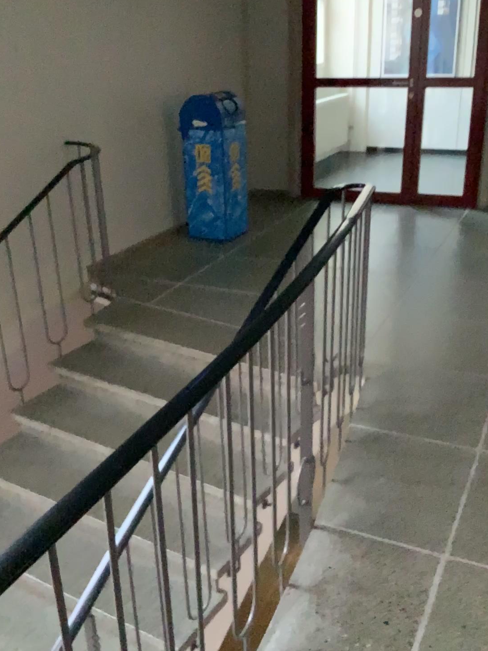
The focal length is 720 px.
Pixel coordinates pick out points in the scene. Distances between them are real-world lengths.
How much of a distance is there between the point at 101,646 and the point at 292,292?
1.61m

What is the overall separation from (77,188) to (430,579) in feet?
11.8

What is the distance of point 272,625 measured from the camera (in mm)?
2033

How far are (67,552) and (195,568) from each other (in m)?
1.53

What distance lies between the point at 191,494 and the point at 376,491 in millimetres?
792

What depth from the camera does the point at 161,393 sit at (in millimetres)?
3893

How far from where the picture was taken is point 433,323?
4070mm

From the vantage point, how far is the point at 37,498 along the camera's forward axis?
3.71 m

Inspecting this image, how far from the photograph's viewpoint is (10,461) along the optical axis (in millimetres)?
3915

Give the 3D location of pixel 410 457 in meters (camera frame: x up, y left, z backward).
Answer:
(-0.52, -0.65, -2.81)

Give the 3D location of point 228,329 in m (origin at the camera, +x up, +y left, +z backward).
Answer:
(-0.03, 0.09, -4.07)

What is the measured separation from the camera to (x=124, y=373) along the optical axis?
403 centimetres

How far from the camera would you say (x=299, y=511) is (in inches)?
93.4

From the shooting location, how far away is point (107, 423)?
3.94 m

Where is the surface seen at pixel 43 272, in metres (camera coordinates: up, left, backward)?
(0.33, 1.24, -4.49)

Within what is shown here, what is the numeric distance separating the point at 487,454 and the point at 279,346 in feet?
3.05

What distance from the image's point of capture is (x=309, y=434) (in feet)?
7.62
